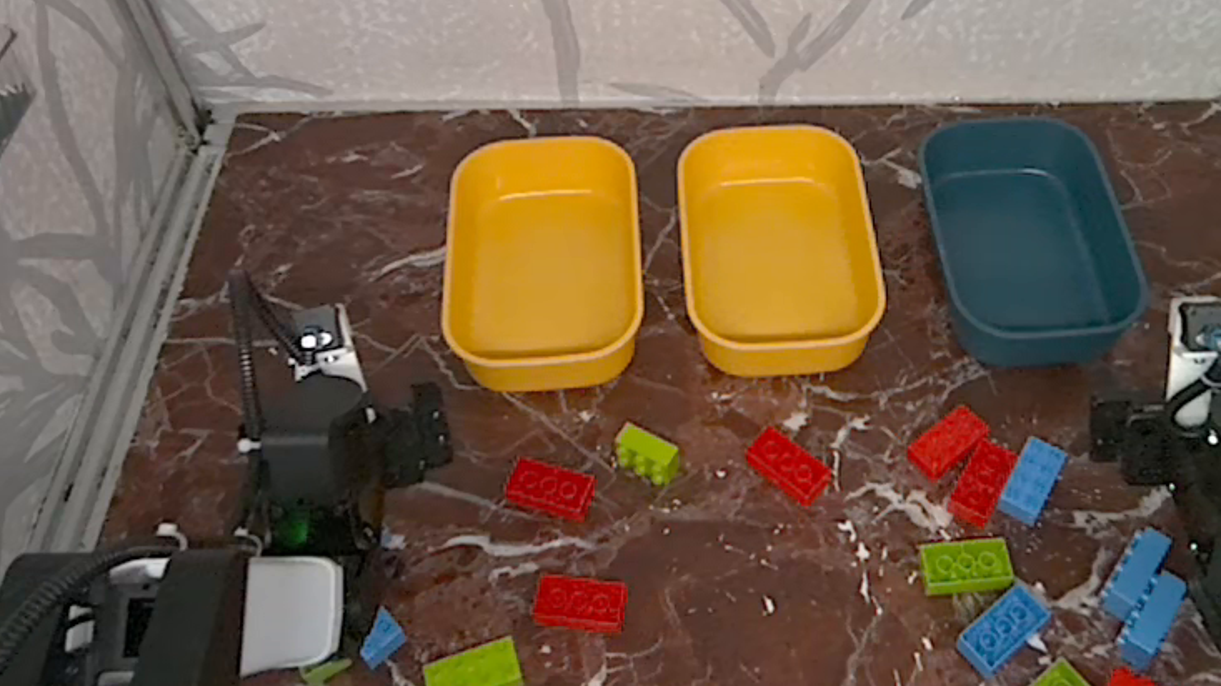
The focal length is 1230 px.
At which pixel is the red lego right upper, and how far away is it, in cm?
(940, 447), 97.8 cm
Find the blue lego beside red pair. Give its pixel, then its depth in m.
(1041, 463), 0.964 m
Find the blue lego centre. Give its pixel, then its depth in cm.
(1005, 626), 88.3 cm
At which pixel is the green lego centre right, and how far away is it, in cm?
(950, 570), 90.9 cm
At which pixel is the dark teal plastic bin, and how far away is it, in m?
(1033, 245), 1.146 m
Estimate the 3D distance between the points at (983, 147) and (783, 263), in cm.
21.5
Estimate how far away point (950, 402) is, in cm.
101.7
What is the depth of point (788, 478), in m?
0.953
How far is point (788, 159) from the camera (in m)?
1.116
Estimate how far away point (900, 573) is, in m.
0.924
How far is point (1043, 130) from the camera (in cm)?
112.9
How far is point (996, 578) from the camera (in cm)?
91.0
